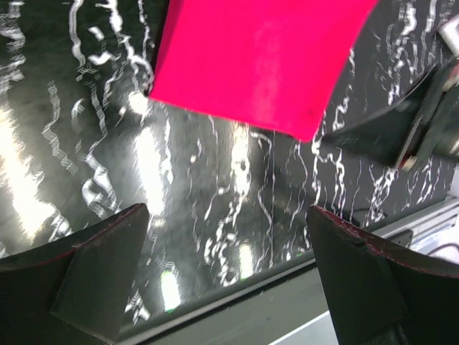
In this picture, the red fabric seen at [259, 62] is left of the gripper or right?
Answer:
right
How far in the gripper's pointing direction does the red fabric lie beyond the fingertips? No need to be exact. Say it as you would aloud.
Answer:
one hundred ninety-eight millimetres
